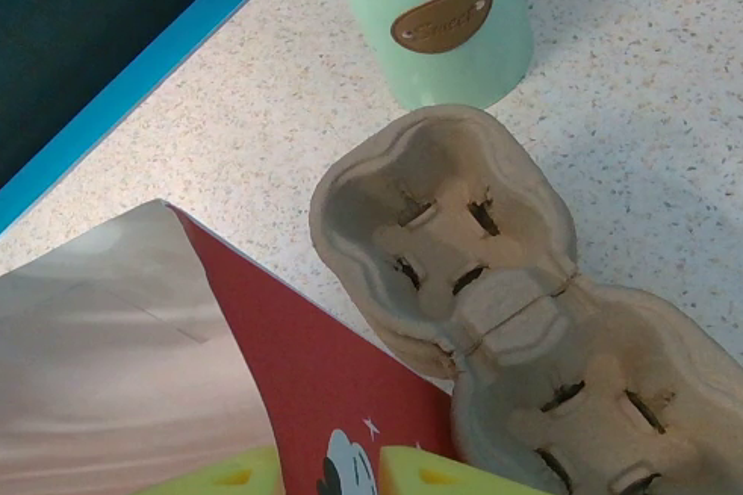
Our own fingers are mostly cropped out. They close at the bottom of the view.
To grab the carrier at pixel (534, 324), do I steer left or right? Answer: Right
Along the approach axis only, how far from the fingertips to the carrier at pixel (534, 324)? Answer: Around 0.134 metres
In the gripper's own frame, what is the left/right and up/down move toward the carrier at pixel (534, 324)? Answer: Right 0.083 metres; down 0.059 metres
